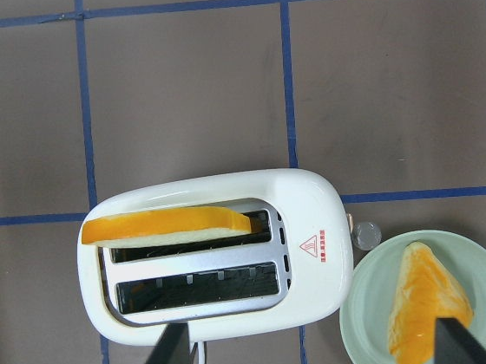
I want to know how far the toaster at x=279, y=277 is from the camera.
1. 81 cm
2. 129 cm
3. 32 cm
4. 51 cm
3
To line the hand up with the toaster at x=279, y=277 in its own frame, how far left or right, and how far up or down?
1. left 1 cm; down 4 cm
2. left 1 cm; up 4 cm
1
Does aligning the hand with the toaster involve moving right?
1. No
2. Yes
1
